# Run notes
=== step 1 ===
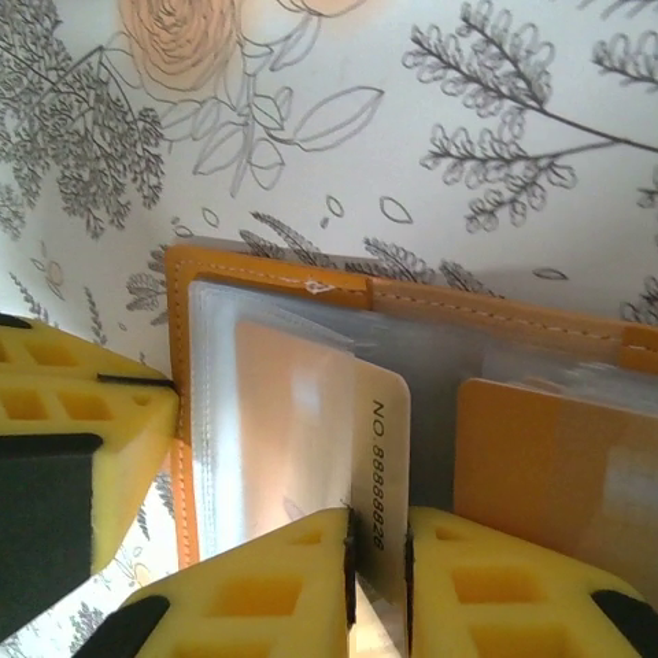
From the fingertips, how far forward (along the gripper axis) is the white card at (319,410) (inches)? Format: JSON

{"answer_in": 0.5}

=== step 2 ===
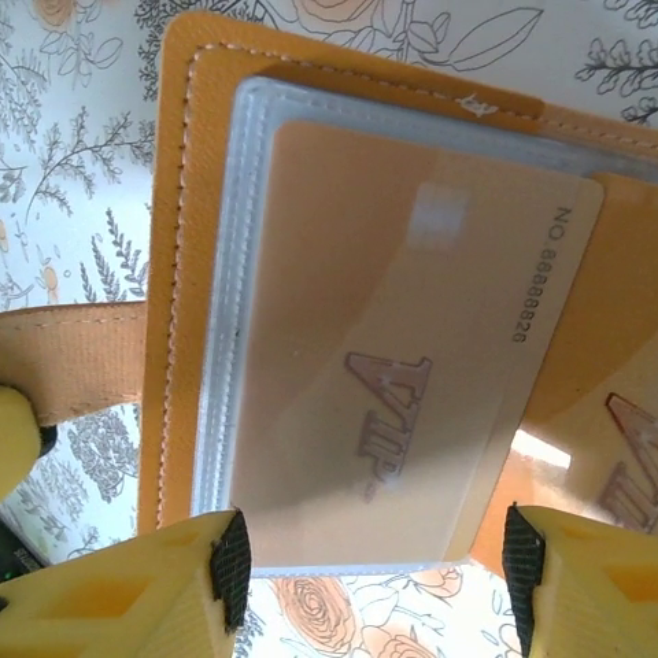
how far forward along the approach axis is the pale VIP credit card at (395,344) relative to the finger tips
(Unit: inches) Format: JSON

{"answer_in": 0.4}

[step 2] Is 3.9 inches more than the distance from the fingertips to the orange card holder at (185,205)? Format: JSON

{"answer": true}

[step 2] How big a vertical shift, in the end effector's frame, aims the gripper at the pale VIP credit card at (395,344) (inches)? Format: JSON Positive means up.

{"up_in": 1.2}

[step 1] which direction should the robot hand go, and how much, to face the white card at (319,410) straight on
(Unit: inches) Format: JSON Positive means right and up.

{"right_in": -0.4, "up_in": 0.6}

